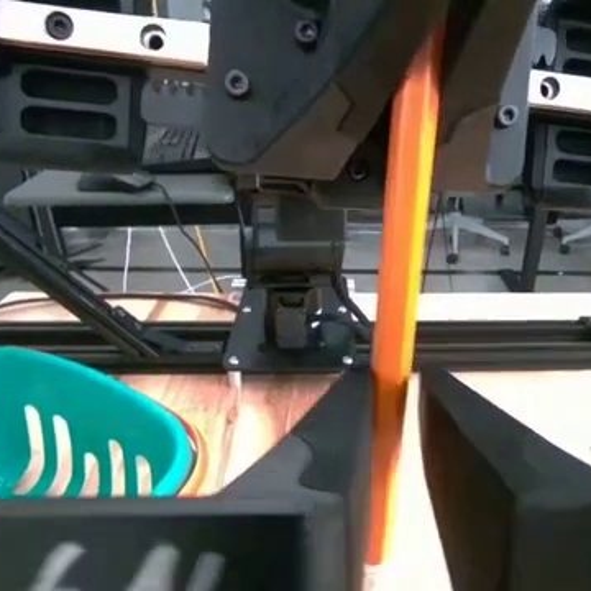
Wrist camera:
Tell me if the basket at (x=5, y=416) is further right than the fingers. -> nope
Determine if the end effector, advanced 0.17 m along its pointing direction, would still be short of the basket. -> yep
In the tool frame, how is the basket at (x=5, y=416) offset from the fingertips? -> left: 0.247 m; down: 0.147 m; forward: 0.211 m
